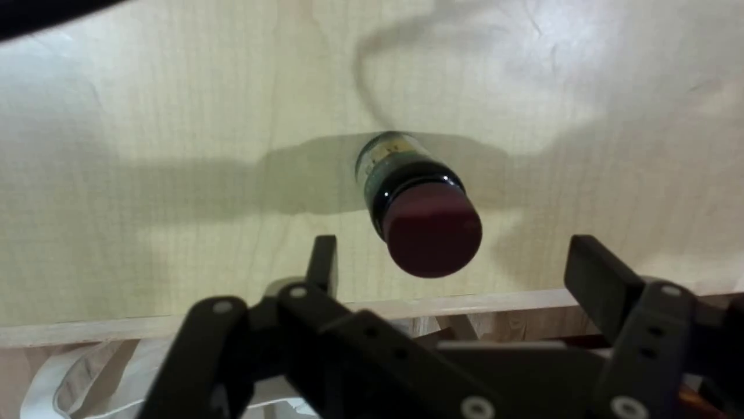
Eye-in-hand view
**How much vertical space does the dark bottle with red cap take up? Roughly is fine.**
96mm

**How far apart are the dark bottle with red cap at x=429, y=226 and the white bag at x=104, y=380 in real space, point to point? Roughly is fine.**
246mm

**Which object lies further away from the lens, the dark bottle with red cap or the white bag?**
the white bag

